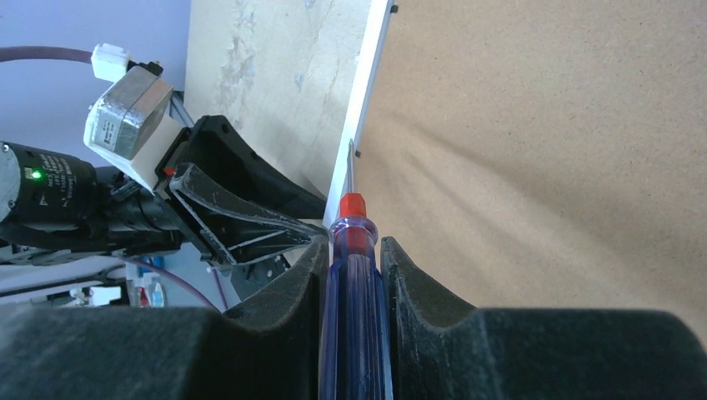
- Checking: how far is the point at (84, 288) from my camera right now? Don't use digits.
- One hundred thirty-eight centimetres.
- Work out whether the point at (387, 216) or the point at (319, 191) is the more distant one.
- The point at (319, 191).
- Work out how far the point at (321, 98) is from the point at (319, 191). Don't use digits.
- Eight centimetres.
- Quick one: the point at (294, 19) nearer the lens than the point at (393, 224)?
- No.
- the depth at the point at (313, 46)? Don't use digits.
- Thirty-two centimetres.
